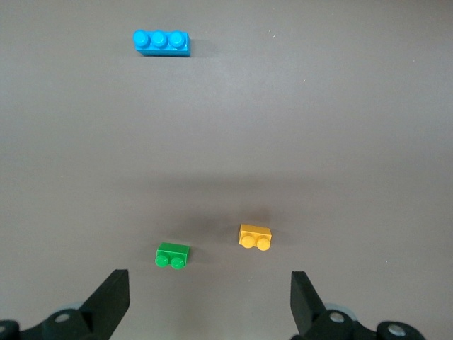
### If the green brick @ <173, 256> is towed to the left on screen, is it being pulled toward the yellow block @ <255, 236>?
no

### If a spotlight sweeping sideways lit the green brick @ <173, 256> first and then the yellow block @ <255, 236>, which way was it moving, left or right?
right

